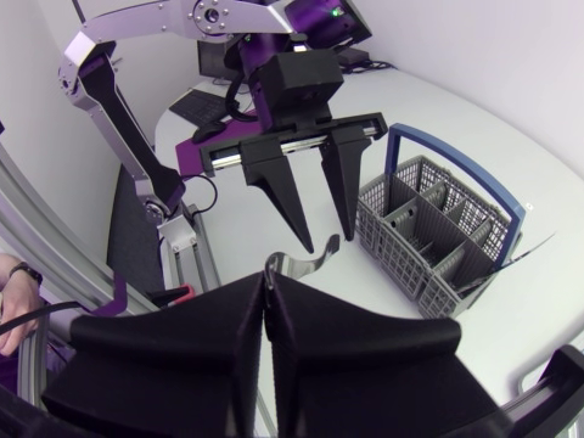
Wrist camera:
Is the surface at column 85, row 80 nearer the camera than the surface at column 346, row 177 is? Return a boolean.

false

Which is more close to camera, the surface at column 174, row 198 or the surface at column 140, row 222? Answer in a sentence.

Pretty sure it's the surface at column 174, row 198.

Tell me how far into the scene the surface at column 84, row 155 sits, measured from the camera. Measure in cm. Tell me briefly.

About 179.4 centimeters.

Which sits closer to the camera, the surface at column 364, row 410 or the surface at column 140, row 39, in this frame? Tell me briefly.

The surface at column 364, row 410.

